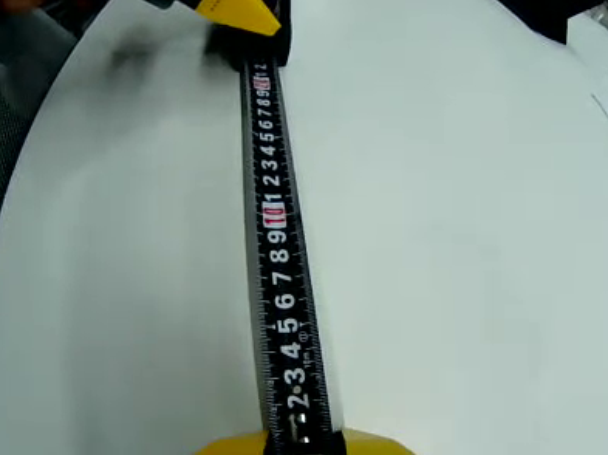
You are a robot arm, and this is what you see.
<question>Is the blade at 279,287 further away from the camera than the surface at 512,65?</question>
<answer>No</answer>
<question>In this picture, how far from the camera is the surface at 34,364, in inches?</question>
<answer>4.7 in</answer>
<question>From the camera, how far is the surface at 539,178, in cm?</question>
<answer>18.0 cm</answer>
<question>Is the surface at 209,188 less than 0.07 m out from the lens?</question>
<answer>No</answer>
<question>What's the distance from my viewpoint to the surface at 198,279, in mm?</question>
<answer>143 mm</answer>
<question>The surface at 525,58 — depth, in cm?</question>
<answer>26.0 cm</answer>
